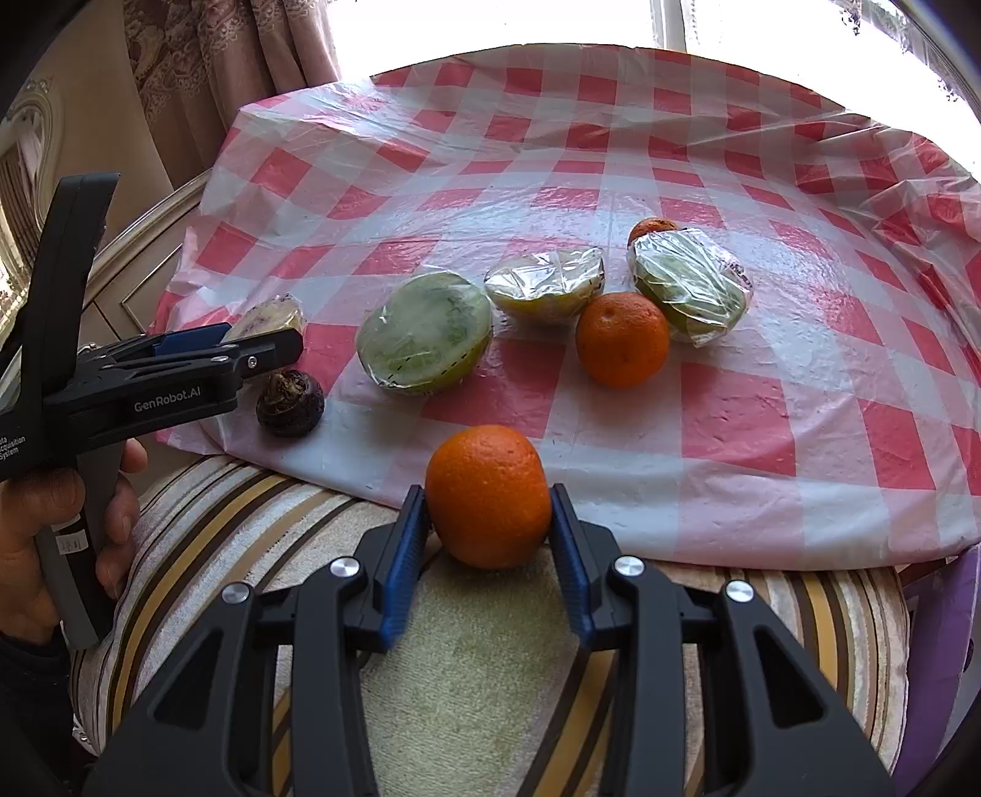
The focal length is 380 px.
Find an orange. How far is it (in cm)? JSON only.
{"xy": [488, 502], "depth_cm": 9.8}
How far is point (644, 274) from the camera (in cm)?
14.8
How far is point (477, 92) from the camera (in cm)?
43.4
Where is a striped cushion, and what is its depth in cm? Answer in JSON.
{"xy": [485, 701], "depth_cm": 7.5}
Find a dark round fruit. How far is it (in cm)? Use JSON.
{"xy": [291, 402], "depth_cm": 16.5}
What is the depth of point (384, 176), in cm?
38.5
